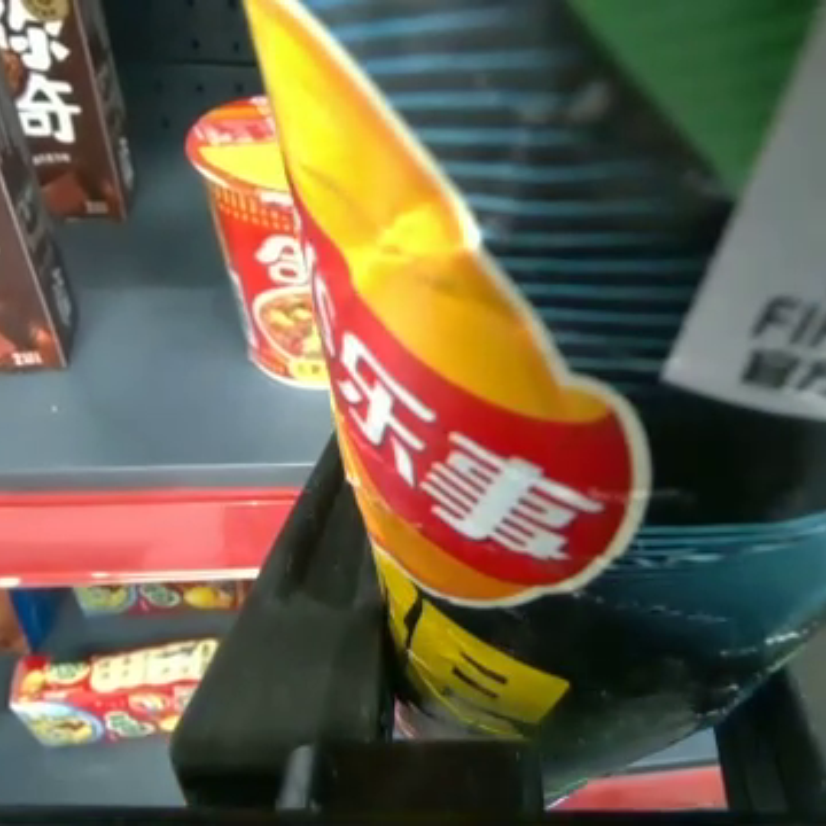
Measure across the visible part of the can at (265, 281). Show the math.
Actual span: about 12.0 cm
Edges: (222, 107), (291, 385)
Apparent span = sqrt((291 - 222)^2 + (385 - 107)^2) = 286 px
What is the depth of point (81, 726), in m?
0.571
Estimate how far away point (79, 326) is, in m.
0.363
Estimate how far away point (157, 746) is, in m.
0.603
